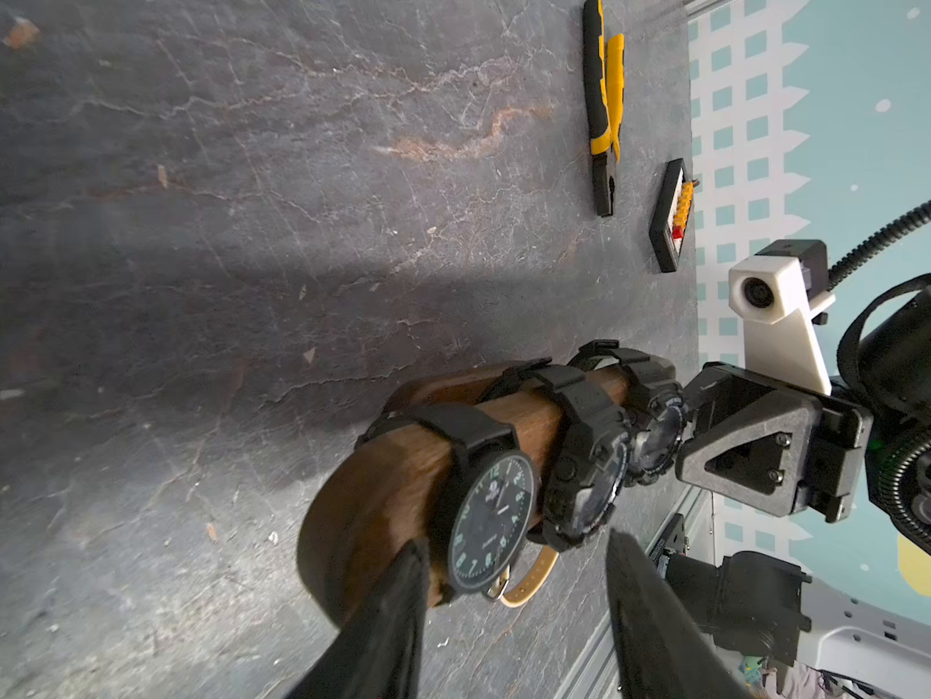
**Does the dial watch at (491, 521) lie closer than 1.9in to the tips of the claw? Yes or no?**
Yes

